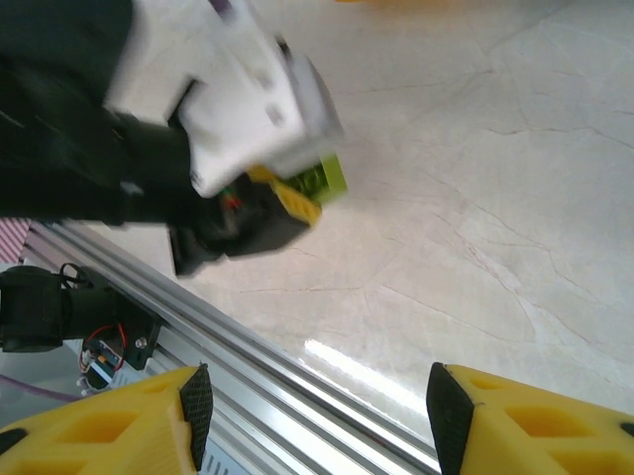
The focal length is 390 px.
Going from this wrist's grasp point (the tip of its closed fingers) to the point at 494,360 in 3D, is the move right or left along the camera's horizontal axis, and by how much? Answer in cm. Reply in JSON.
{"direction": "right", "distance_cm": 12.6}

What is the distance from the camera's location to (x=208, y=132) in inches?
7.43

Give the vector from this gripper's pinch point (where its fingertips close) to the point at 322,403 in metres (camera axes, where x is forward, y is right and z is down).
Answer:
(0.243, 0.007, 0.108)

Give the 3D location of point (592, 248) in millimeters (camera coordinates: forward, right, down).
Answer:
(248, 181, 6)

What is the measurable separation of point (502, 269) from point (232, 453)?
1.002 ft

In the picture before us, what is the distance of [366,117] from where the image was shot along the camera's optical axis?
351 mm

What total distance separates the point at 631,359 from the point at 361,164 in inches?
9.19

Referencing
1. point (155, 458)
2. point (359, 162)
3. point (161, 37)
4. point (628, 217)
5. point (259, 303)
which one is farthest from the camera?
point (161, 37)

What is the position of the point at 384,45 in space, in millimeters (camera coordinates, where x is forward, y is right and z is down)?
(350, 66, -176)

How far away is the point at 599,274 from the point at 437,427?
8.71 inches

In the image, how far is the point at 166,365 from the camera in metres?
0.45

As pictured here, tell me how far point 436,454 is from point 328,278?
15.9 cm

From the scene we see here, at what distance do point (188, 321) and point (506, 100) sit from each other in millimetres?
377

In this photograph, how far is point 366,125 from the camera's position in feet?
1.15

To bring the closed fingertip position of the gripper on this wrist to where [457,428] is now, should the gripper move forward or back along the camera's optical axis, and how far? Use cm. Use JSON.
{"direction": "back", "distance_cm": 1.7}

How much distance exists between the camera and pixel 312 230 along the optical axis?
1.196ft

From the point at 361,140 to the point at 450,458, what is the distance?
30.3cm

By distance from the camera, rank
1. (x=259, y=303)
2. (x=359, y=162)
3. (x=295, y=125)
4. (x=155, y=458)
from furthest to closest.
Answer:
1. (x=259, y=303)
2. (x=359, y=162)
3. (x=295, y=125)
4. (x=155, y=458)

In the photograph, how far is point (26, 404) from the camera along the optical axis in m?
0.50

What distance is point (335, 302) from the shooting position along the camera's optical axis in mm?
343

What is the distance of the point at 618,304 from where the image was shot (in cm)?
23.7

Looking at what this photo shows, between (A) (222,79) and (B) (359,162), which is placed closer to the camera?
(A) (222,79)

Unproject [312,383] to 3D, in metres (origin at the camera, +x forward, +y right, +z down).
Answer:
(0.343, 0.000, 0.128)

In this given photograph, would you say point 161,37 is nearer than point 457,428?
No

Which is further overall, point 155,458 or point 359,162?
point 359,162

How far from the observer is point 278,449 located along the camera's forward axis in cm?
35.4

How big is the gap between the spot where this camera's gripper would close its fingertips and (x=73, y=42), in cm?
11.3
